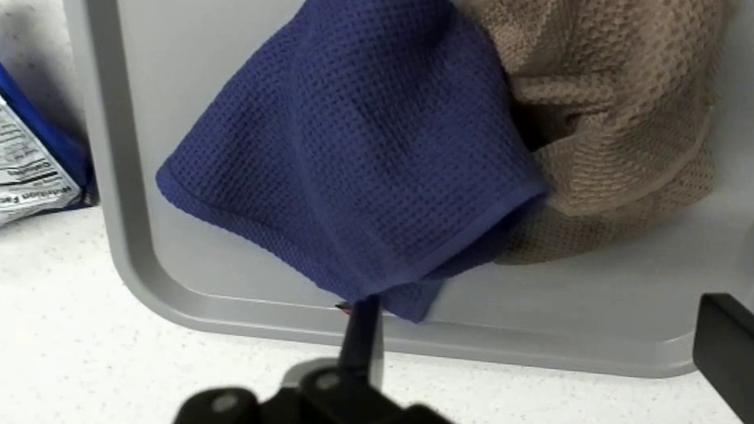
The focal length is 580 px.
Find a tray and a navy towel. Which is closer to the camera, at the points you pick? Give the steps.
Tray: at (593, 311), depth ≈ 39.9 cm
Navy towel: at (351, 158), depth ≈ 27.7 cm
Comparison: 27.7 < 39.9
Answer: navy towel
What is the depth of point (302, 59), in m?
0.273
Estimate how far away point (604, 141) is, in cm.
28.3
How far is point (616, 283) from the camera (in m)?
0.387
